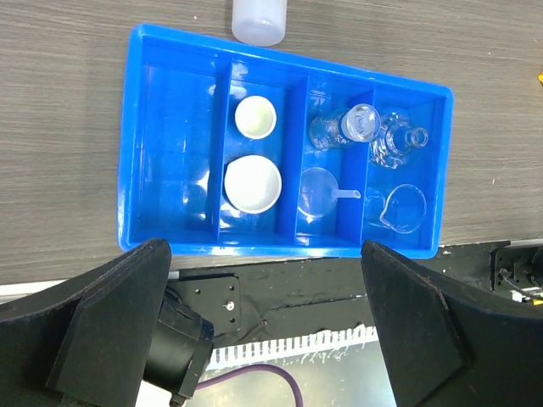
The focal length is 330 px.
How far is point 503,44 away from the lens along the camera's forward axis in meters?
0.500

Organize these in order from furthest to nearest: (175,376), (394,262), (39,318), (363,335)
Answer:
1. (363,335)
2. (175,376)
3. (394,262)
4. (39,318)

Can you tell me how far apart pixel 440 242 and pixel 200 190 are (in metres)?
0.360

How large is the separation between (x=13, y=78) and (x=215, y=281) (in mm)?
297

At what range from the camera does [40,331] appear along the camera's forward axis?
6.4cm

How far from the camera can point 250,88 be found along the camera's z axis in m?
0.389

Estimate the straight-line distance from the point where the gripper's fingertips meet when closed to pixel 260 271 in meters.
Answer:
0.276

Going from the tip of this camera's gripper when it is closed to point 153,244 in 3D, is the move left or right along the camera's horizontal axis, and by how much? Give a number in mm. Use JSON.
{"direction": "left", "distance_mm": 44}

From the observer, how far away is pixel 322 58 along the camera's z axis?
41.8 centimetres

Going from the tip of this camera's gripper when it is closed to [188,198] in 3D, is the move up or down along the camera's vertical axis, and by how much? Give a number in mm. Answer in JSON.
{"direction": "up", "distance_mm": 26}

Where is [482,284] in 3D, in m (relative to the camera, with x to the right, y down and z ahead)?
(0.334, 0.126, 0.525)

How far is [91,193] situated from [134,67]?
5.90 inches

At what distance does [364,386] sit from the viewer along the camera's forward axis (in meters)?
0.476

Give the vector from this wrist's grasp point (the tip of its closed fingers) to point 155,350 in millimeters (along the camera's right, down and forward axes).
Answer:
(-85, 91, 100)

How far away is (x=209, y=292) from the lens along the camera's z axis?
15.69 inches

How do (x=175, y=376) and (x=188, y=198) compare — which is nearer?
(x=175, y=376)

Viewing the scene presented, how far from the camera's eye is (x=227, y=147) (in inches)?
15.32

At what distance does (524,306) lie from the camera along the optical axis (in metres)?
0.075

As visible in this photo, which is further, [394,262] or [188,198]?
[188,198]

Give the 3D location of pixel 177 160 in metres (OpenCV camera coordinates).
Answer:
(-0.106, -0.050, 0.375)

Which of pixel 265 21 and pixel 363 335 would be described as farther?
pixel 363 335

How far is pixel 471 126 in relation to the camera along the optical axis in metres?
0.495

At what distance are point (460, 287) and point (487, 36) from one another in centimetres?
55.5

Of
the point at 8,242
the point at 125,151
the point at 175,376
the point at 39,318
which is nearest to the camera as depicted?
the point at 39,318

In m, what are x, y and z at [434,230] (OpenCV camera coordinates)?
(0.189, 0.029, 0.385)

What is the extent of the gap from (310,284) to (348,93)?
244 mm

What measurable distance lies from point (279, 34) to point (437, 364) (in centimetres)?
35.9
